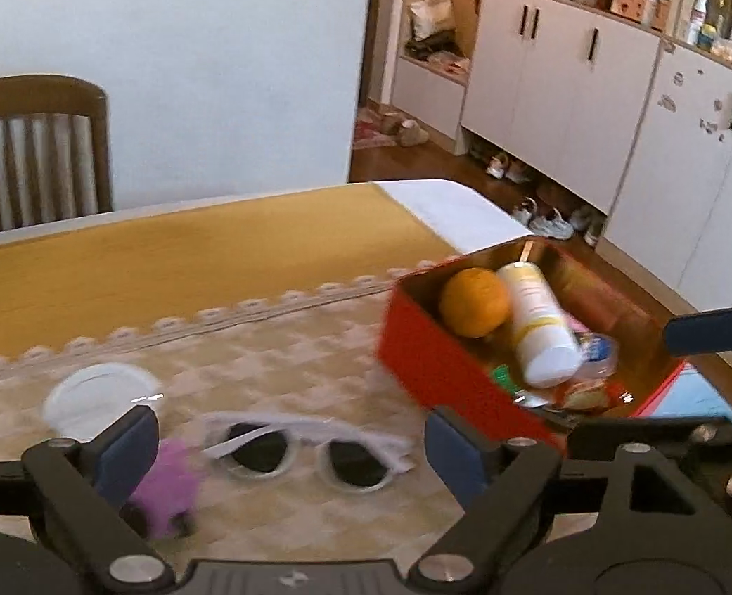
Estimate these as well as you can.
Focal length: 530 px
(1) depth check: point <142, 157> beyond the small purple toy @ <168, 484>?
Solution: yes
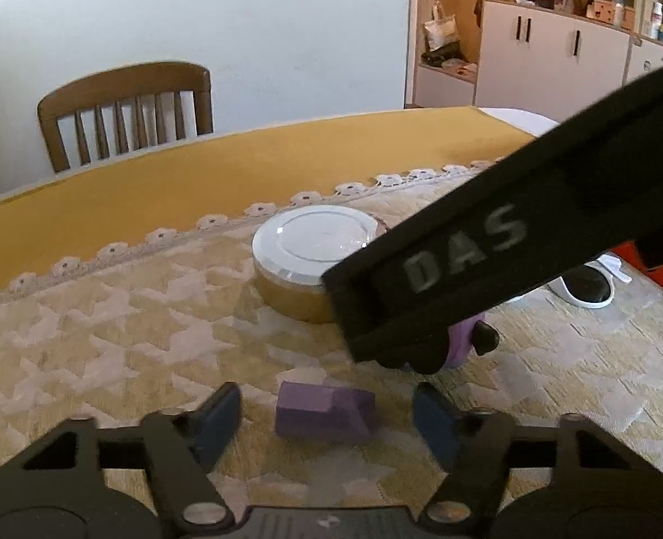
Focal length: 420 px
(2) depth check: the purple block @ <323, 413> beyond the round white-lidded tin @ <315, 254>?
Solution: no
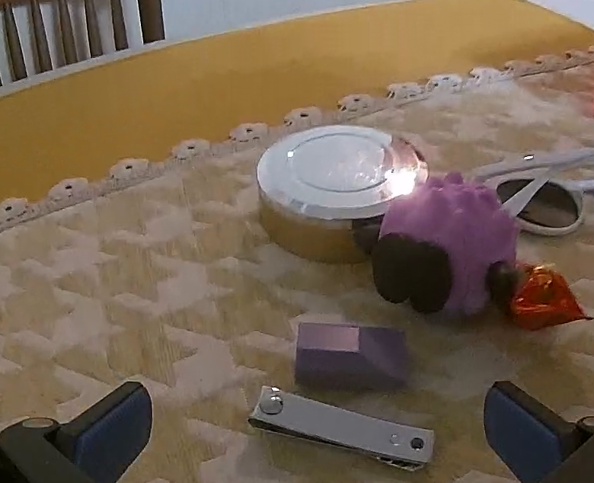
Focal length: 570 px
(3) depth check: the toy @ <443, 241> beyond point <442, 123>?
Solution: no
